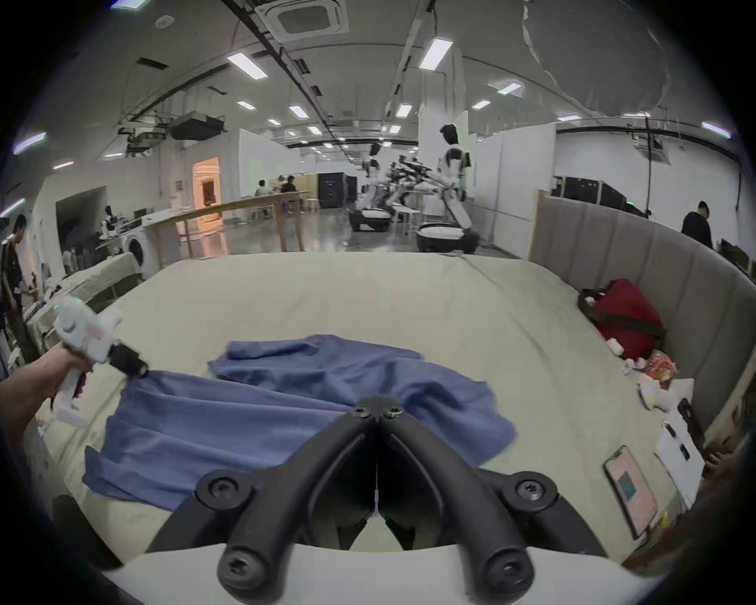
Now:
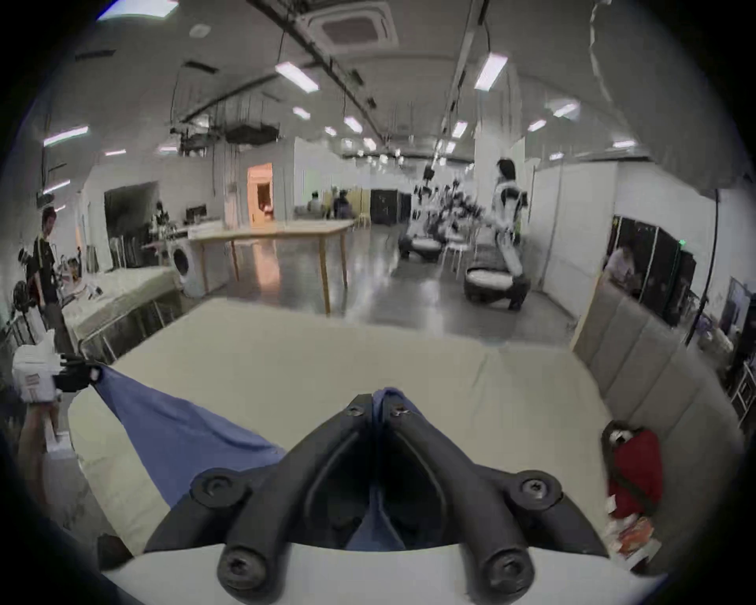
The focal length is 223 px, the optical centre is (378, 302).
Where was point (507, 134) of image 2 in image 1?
[451, 113]
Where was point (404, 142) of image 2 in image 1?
[349, 127]
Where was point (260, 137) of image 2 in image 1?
[206, 130]
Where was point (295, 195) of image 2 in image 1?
[240, 187]
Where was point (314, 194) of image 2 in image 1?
[261, 182]
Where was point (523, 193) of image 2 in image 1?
[466, 153]
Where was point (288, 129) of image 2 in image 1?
[233, 122]
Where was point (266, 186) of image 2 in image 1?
[210, 183]
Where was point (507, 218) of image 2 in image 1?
[453, 176]
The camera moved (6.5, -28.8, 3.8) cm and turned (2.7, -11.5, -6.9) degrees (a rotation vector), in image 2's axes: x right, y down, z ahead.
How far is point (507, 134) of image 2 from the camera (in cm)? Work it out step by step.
Match in image 1: (451, 113)
Lens distortion: too large to triangulate
Depth ≈ 375.9 cm
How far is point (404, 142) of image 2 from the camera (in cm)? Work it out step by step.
Match in image 1: (349, 127)
Lens distortion: too large to triangulate
Depth ≈ 679.0 cm
